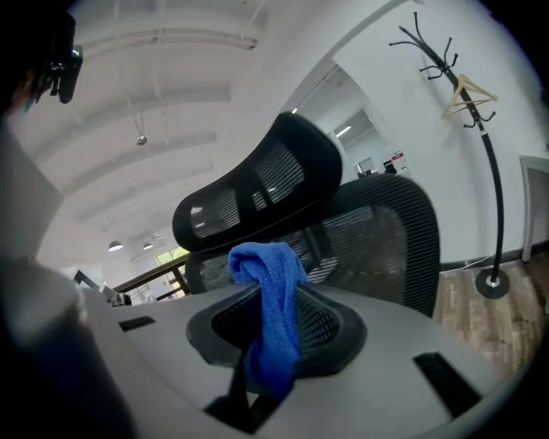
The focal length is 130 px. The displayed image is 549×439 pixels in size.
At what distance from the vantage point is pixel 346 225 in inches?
6.42

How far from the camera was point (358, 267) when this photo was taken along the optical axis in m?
0.15

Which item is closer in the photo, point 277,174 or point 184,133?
point 277,174

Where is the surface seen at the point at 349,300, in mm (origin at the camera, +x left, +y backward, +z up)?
(-41, -61, -47)

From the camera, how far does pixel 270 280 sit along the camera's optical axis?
0.09 metres

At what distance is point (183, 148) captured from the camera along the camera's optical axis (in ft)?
8.66

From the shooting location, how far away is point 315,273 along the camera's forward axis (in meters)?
0.18

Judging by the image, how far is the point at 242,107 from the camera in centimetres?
179.8

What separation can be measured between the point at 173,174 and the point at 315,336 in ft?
14.91

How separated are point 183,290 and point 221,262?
99.5 cm

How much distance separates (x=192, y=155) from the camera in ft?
9.89

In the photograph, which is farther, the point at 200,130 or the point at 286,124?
the point at 200,130

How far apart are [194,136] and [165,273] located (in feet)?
10.50

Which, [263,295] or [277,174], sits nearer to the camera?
[263,295]

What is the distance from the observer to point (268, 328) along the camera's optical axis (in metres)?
0.09

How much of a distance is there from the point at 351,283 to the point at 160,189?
4914 millimetres

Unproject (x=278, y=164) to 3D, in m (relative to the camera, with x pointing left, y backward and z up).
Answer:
(-0.001, -0.170, 0.073)

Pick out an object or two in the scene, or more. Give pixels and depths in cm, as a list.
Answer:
- blue cloth (274,292): 9.1 cm
